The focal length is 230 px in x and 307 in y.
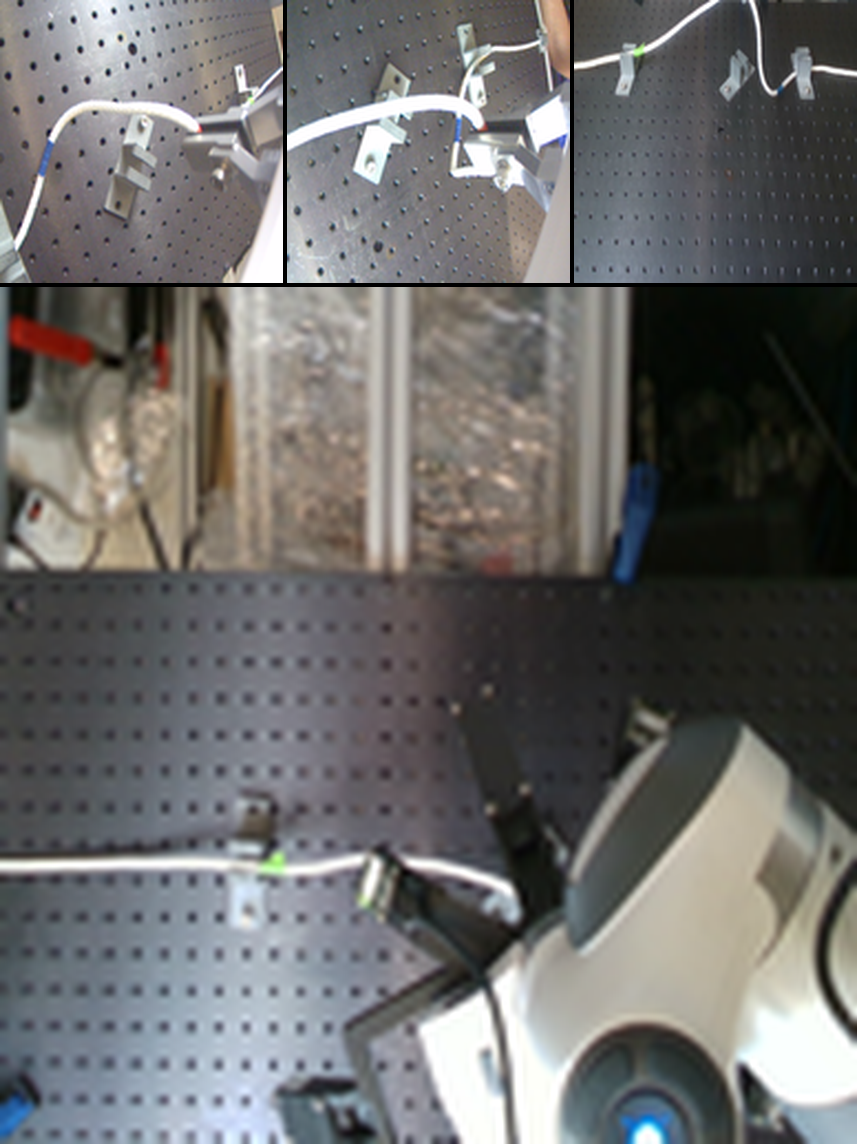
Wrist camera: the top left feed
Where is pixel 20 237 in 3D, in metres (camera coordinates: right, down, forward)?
(-0.104, 0.061, 0.173)

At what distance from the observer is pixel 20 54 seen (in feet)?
0.60

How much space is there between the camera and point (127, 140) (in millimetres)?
244

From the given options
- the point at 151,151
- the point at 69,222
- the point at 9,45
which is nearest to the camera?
the point at 9,45

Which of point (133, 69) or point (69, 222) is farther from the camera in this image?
point (133, 69)

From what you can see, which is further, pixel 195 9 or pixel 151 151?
pixel 195 9

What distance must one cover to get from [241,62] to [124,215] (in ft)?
0.99

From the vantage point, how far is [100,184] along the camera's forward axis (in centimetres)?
23.0

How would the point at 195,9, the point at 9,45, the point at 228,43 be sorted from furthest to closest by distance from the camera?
the point at 228,43 > the point at 195,9 > the point at 9,45

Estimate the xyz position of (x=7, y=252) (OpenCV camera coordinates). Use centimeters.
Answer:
(-11.6, 7.0, 16.7)

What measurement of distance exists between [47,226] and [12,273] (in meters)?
0.05

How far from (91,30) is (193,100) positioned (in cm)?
15.5

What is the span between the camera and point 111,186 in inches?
9.20

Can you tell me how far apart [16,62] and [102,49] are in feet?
0.29

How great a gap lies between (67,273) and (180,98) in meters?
0.20

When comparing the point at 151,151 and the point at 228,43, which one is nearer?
the point at 151,151

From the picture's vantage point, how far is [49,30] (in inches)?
8.67

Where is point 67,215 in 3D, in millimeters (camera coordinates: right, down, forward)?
(-72, 52, 209)

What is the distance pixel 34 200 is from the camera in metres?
0.18

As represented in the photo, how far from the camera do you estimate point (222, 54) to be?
355 millimetres

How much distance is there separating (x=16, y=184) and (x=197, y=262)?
0.828 feet

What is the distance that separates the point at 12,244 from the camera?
0.561 feet

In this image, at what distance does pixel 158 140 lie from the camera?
274 millimetres
